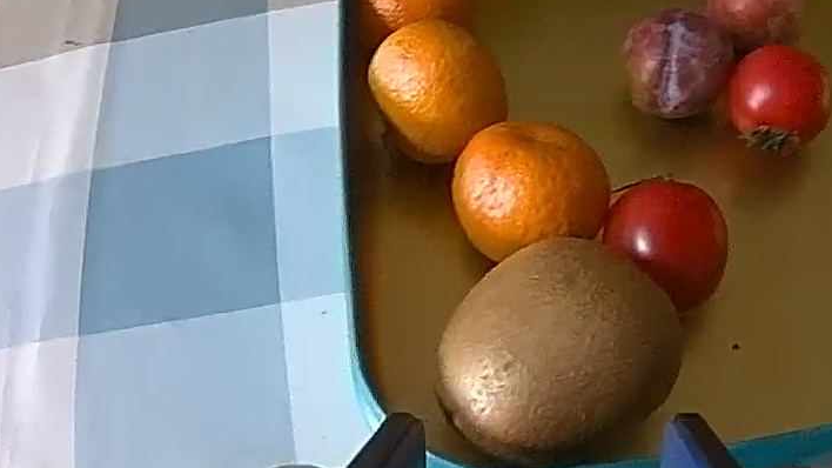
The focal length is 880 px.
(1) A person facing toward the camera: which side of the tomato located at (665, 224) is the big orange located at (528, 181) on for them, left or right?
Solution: right
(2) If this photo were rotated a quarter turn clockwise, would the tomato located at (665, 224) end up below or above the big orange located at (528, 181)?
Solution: below
